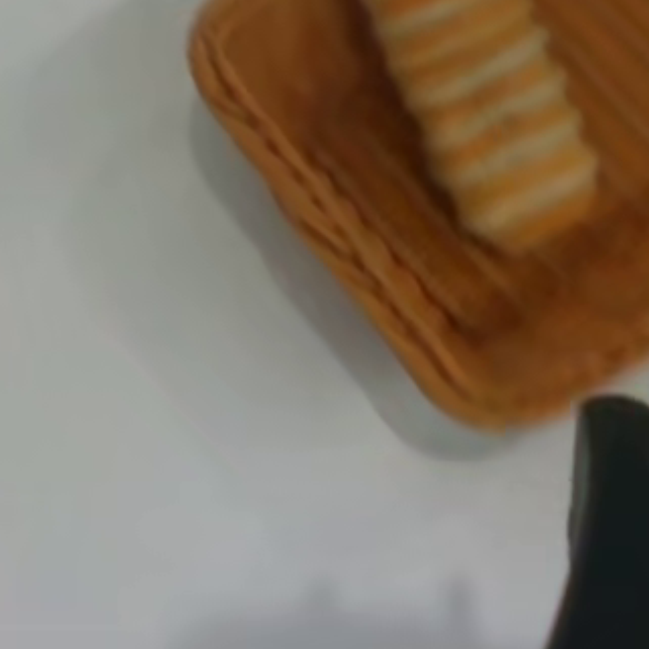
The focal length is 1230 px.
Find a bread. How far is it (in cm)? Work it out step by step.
Location: (474, 65)
Edges: (403, 96), (548, 35)
Apparent span = √((548 - 403)² + (96 - 35)²) = 157 px
Real span ≈ 6.1 cm
Depth = focal length · real span / apparent span = 1230 · 6.1 / 157 = 47.8 cm
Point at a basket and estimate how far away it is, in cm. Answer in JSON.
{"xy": [316, 140], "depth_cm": 54.0}
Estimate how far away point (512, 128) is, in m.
0.477
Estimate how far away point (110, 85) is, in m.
0.547
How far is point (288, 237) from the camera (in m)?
0.528
